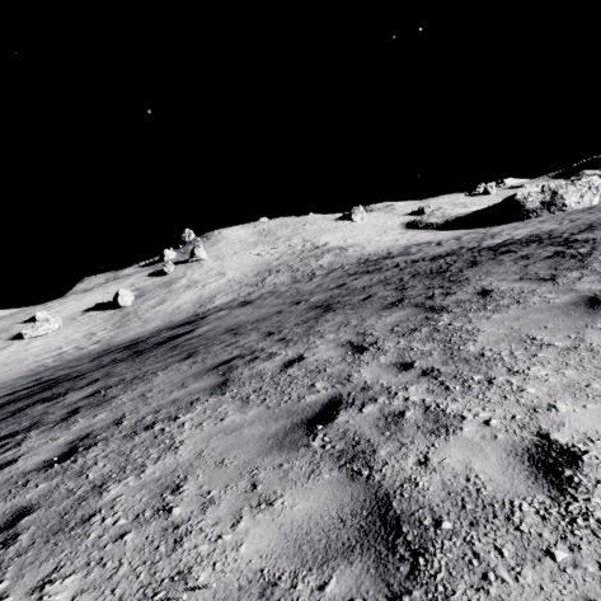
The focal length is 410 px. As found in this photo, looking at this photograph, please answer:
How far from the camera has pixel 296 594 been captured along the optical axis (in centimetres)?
203

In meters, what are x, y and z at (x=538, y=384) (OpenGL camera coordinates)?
(2.07, -0.74, -3.72)

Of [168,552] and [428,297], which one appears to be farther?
[428,297]

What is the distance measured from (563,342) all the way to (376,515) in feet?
10.7

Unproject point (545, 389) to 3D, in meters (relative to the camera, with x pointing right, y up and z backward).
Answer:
(2.06, -0.76, -3.60)

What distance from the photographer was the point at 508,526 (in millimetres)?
2190

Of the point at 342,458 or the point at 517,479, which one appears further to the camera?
the point at 342,458

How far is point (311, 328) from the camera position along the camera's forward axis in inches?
358

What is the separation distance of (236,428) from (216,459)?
0.61m

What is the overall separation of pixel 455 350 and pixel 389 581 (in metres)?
3.49

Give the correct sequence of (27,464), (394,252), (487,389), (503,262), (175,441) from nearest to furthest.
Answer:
(487,389)
(175,441)
(27,464)
(503,262)
(394,252)

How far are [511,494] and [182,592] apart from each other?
1907 mm

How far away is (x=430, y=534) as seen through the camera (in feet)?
7.35

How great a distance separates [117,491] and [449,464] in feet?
8.79

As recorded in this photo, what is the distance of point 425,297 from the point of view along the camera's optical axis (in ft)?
29.7

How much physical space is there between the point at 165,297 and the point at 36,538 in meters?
45.5

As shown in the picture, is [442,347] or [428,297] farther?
[428,297]

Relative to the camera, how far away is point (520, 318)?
575 cm

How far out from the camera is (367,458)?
3.10 m

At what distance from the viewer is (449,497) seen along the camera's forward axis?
2497 mm

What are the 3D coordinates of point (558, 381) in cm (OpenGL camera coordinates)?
(223, -71, -369)

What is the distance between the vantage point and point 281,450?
3.49 metres

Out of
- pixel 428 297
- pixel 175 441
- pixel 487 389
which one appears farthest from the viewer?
pixel 428 297
